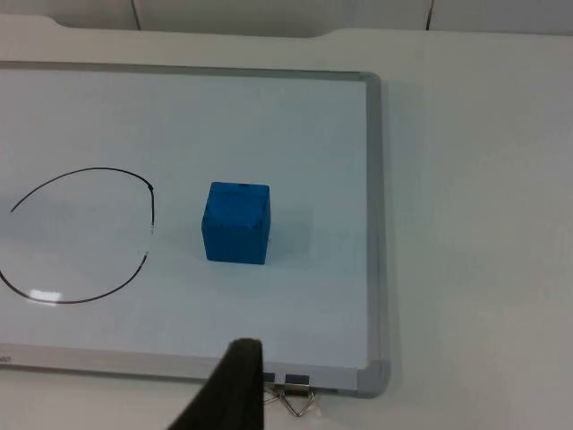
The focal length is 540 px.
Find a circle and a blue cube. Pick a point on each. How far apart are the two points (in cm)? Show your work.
Circle: at (72, 236), depth ≈ 49.5 cm
Blue cube: at (237, 223), depth ≈ 43.4 cm
Gap in the image plane ≈ 15.4 cm
Depth gap = 49.5 - 43.4 = 6.1 cm
Straight-line distance = √(gap in the image plane² + depth gap²) = √(15.4² + 6.1²) = 16.6 cm
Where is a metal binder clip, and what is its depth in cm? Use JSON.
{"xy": [295, 394], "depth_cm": 39.7}
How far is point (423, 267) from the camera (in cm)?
46.9
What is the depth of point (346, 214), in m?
0.506
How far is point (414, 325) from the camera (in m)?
0.433
